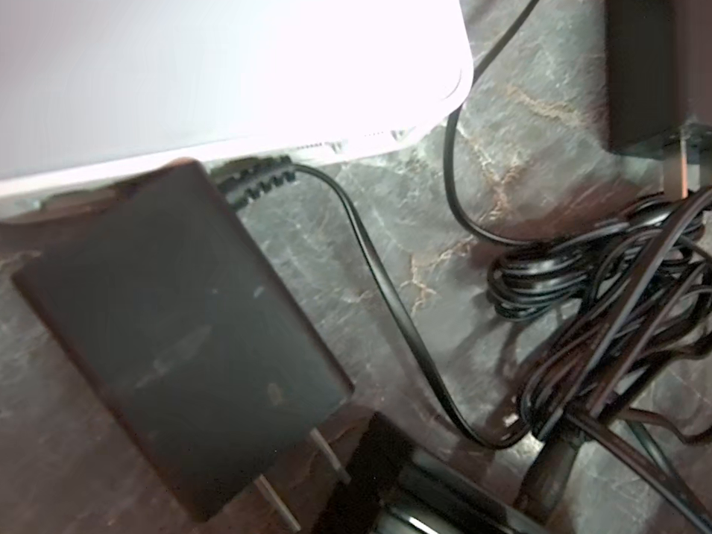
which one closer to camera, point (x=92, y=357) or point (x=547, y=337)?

point (x=92, y=357)

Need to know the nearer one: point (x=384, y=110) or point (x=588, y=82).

point (x=384, y=110)

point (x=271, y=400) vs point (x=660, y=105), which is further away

point (x=660, y=105)

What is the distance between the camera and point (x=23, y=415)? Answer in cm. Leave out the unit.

10.3

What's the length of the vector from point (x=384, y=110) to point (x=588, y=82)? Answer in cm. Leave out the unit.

7.4

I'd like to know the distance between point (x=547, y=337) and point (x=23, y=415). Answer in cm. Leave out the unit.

12.0

